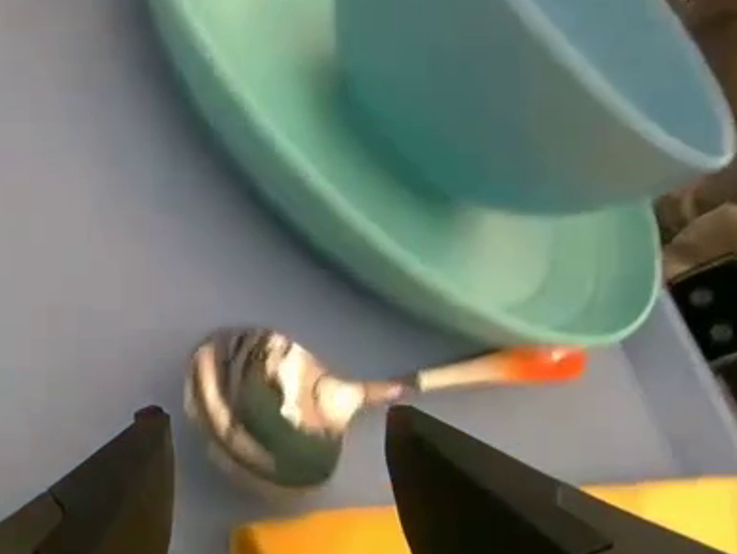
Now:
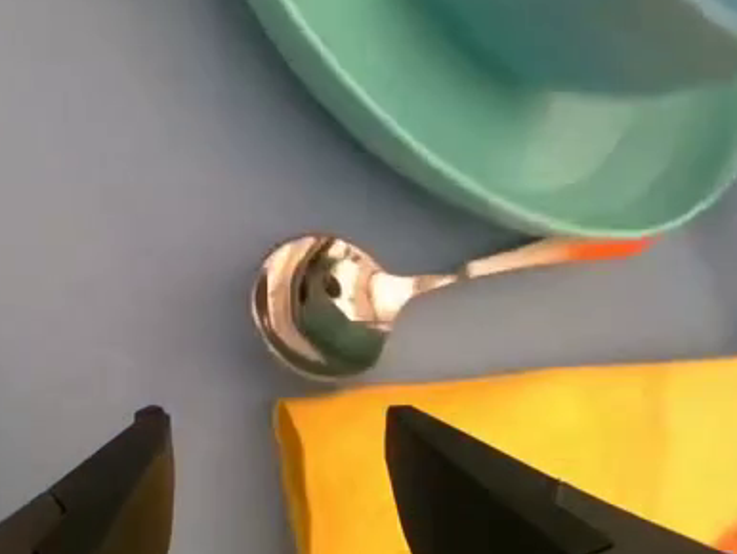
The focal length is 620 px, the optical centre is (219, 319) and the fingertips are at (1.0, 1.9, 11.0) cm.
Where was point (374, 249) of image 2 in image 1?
[317, 349]
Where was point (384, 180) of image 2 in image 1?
[333, 290]
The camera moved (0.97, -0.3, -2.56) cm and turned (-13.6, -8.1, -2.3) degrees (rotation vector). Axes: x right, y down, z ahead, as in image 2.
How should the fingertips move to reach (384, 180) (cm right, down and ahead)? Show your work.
In image 1: (333, 290)
Lens distortion: small
With the camera's turn undone = (333, 290) rotated by (13.6, 8.1, 2.3) degrees = (438, 141)
Parallax in x = 438 - 384 = 54 px
Pixels from centre = 438 - 219 = 219 px
Depth = (focal length * move right - pixels from centre * move ahead) / parallax = (620 * 0.97 - 219 * (-2.56)) / 54 = (601.4 - (-560.64)) / 54 = 1162.04 / 54 = 21.5 cm
Right of the camera = (x - centre x) * depth / focal length = (384 - 219) * 21.5 / 620 = 5.7 cm
Down from the camera = (y - centre y) * depth / focal length = (180 - 319) * 21.5 / 620 = -4.8 cm
Offset = (right, down, depth) - fingertips = (5.7, -4.8, 21.5) - (1.0, 1.9, 11.0) = (4.7, -6.7, 10.5) cm
Between the fingers? no
